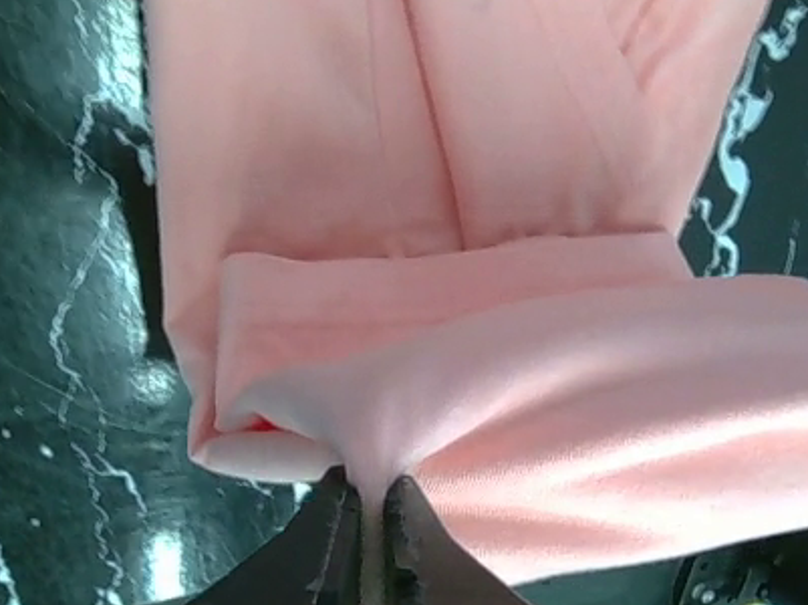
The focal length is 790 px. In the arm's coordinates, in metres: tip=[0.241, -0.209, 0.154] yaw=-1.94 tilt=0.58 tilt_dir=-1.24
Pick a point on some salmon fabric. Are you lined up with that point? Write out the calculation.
Salmon fabric: pixel (436, 101)
Spot straight below the gripper: (191, 255)
Gap right in the picture ≈ 0.088 m
Gap up in the picture ≈ 0.042 m
Picture right, in the arm's axes = (cos(yaw), sin(yaw)) = (cos(-1.94), sin(-1.94)) = (-0.361, -0.933)
Picture up, in the arm's axes = (-sin(yaw), cos(yaw)) = (0.933, -0.361)
Move = gap right * picture right + gap up * picture up = 0.088 * (-0.361, -0.933) + 0.042 * (0.933, -0.361) = (0.007, -0.097) m
Target = tip + move = (0.241, -0.209) + (0.007, -0.097) = (0.248, -0.306) m
Length of the move = sqrt(0.007^2 + (-0.097)^2) = 0.097 m
Lined up (within 0.02 m)? 0.097 >= 0.02, so no
